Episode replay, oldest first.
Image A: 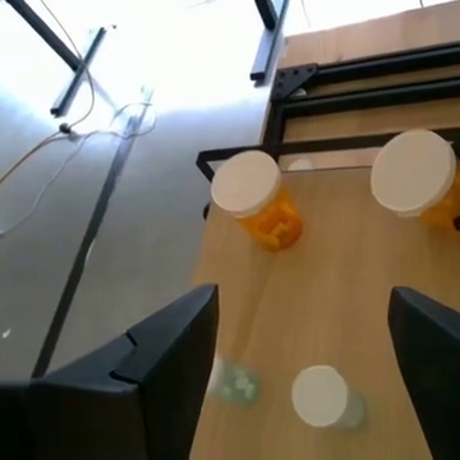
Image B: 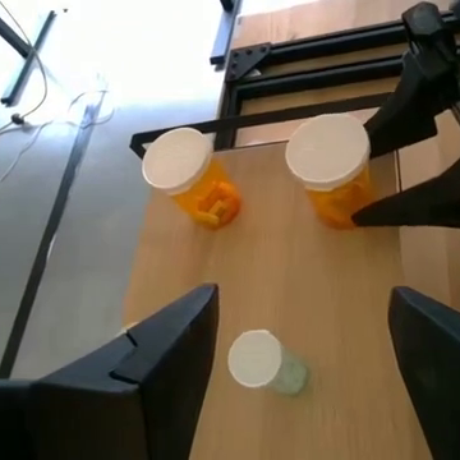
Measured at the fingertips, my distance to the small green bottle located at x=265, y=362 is 10.1 centimeters.
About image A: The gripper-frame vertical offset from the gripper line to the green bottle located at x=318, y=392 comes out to 8.3 centimeters down.
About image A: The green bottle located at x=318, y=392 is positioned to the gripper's right.
